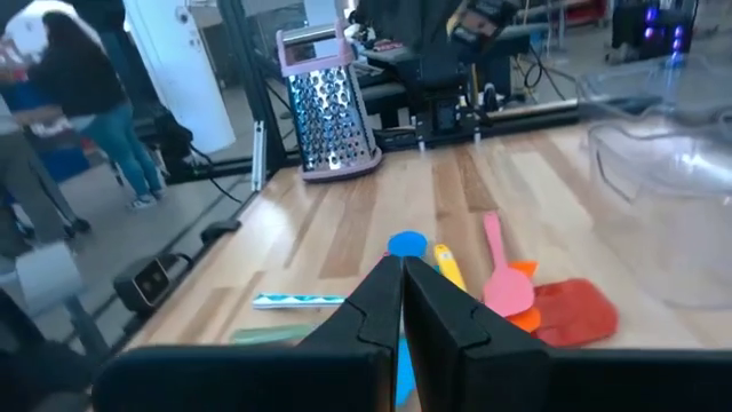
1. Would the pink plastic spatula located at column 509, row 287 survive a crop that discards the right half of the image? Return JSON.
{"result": "no"}
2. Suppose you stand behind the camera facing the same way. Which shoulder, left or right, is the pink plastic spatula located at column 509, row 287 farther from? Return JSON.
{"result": "left"}
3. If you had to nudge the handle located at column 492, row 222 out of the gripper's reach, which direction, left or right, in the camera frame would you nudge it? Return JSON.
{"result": "right"}
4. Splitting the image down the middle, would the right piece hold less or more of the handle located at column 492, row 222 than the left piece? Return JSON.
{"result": "more"}
